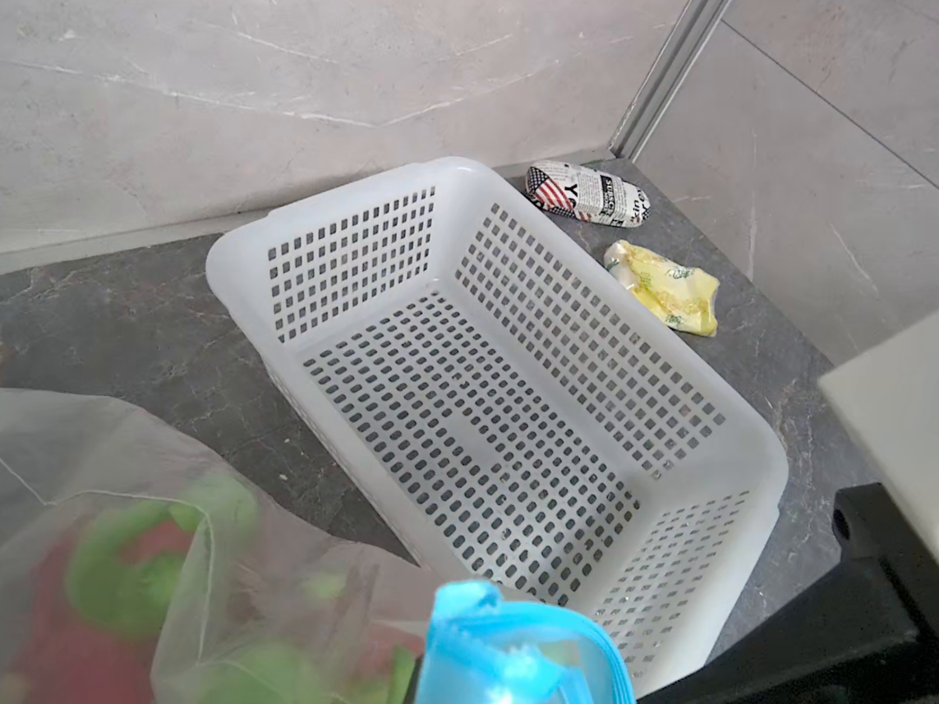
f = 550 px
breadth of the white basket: 355 millimeters.
